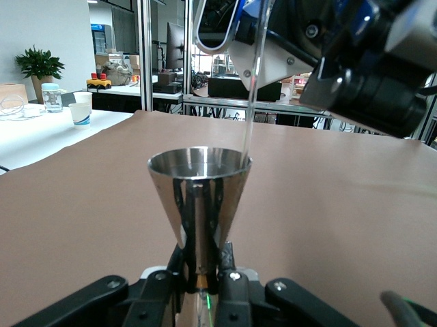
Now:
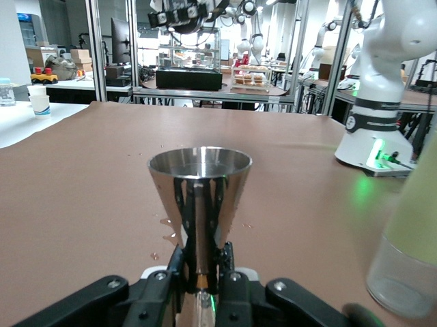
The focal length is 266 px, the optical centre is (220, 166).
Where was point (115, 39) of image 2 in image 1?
[170, 45]
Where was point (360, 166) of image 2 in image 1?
out of view
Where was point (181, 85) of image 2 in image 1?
[235, 94]
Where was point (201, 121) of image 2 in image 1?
[256, 141]
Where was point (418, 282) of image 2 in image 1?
out of view
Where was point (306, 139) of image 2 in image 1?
[397, 176]
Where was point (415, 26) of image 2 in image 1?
out of view
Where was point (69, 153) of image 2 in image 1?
[91, 179]
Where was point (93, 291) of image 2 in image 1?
on the gripper
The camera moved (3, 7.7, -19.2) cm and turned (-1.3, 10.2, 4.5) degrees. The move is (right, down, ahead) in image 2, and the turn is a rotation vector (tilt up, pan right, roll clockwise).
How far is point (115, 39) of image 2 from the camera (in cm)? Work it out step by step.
Match in image 1: (170, 45)
Lens distortion: small
With the camera's turn undone = (170, 45) rotated by (1.3, -10.2, -4.5) degrees = (107, 37)
Shift in x = 107 - 115 = -8 px, too small to triangulate
Estimated depth ≈ 202.7 cm
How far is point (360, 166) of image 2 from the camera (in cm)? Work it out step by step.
Match in image 1: out of view, so can't triangulate
Estimated depth ≈ 73.1 cm
